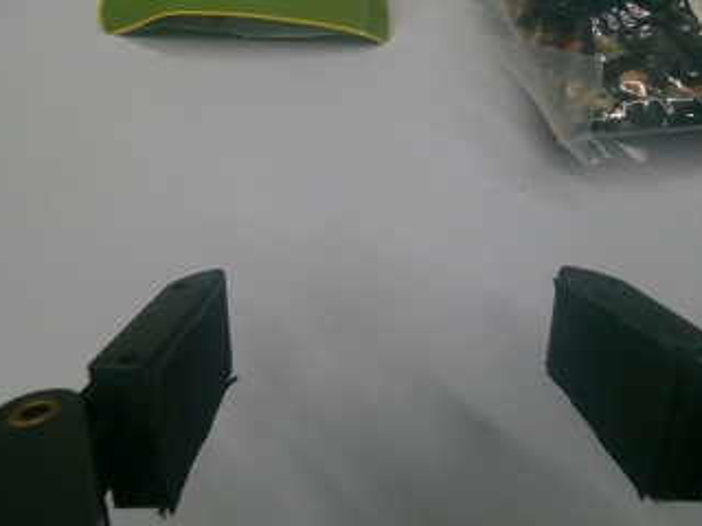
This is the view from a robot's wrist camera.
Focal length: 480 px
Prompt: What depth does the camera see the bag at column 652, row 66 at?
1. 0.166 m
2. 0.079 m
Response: 1.

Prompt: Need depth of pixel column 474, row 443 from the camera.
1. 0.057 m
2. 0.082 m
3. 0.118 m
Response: 3.

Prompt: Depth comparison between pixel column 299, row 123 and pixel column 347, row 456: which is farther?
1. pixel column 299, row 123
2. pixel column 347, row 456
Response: 1.

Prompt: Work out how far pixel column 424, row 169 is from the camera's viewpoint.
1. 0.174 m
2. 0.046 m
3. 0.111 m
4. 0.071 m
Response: 1.

